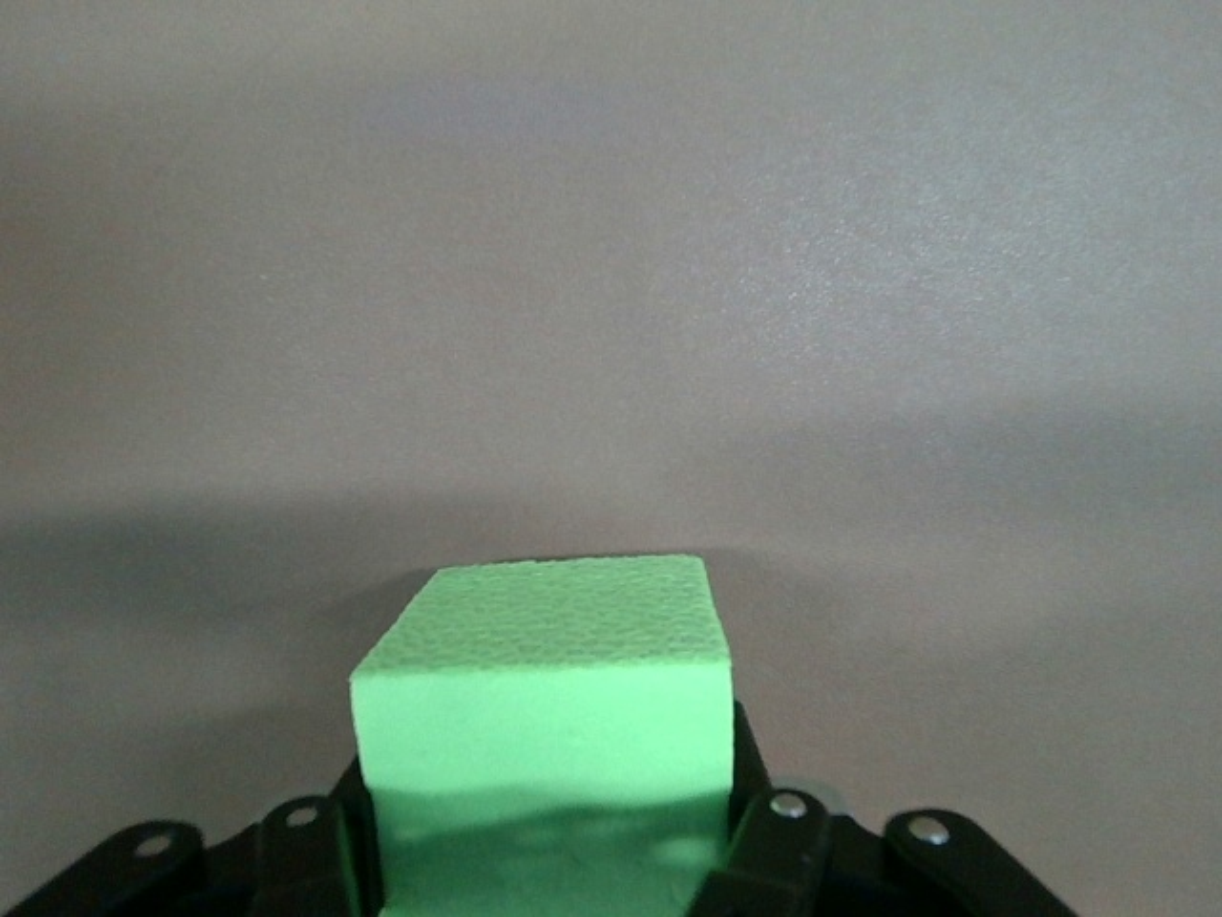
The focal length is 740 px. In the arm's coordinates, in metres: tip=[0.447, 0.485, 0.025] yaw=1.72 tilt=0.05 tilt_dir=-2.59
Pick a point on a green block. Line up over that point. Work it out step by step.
Green block: pixel (545, 705)
Where the gripper would land: (566, 730)
Error right in the image ≈ 0.001 m
Error up in the image ≈ 0.024 m
Image right, in the arm's axes = (cos(yaw), sin(yaw)) = (cos(1.72), sin(1.72)) = (-0.149, 0.989)
Image up, in the arm's axes = (-sin(yaw), cos(yaw)) = (-0.989, -0.149)
Move = error right × image right + error up × image up = 0.001 × (-0.149, 0.989) + 0.024 × (-0.989, -0.149) = (-0.024, -0.003) m
Goal = tip + move = (0.447, 0.485) + (-0.024, -0.003) = (0.423, 0.482) m
Length of the move = √((-0.024)² + (-0.003)²) = 0.024 m
Lined up to begin with (within 0.02 m)? 0.024 ≥ 0.02, so no
